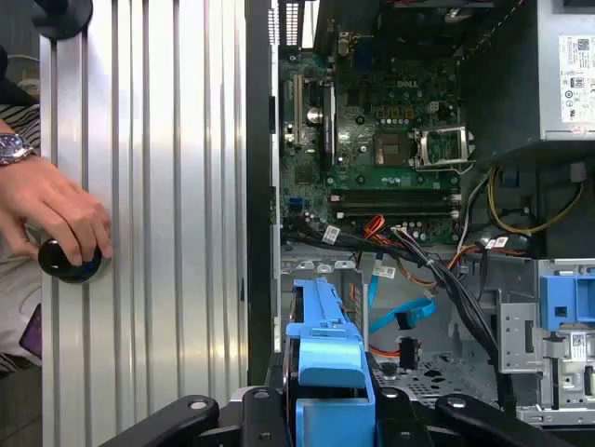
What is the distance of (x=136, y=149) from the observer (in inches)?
18.59

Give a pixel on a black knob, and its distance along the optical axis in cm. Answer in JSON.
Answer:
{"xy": [65, 261], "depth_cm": 42.0}

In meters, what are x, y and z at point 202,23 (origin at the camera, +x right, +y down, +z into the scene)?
(-0.123, -0.266, 0.479)

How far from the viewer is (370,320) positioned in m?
0.475

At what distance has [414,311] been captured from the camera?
29.3 centimetres

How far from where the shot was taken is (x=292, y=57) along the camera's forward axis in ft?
1.521

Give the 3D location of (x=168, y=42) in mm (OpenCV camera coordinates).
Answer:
(-165, -241, 476)

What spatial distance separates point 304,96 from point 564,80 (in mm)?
266

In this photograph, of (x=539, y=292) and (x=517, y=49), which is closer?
(x=539, y=292)

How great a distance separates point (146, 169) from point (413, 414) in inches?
17.75

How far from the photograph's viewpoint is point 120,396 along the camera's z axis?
18.47 inches

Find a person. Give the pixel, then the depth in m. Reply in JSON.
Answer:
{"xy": [56, 223], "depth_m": 0.400}

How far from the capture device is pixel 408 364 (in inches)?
11.64

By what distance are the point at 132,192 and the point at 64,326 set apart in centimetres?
19.3

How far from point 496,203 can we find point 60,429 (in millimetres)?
630

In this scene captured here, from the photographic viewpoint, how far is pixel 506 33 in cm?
37.7

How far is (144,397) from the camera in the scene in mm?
469

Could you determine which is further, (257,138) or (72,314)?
(72,314)

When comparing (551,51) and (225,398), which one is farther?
(225,398)
